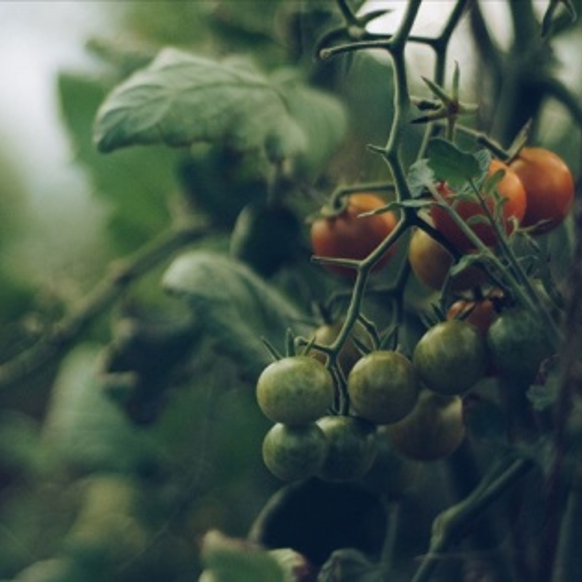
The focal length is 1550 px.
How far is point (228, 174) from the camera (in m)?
0.714
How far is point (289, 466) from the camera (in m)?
0.497
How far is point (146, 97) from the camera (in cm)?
57.5
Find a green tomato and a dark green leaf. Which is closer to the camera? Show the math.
Green tomato: pixel (449, 357), depth ~ 50.2 cm
Dark green leaf: pixel (191, 106), depth ~ 57.4 cm
Compare the depths: 50.2 < 57.4
Answer: green tomato
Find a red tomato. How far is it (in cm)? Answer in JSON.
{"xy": [544, 187], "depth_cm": 53.7}
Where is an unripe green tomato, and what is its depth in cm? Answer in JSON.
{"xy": [429, 427], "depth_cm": 53.9}
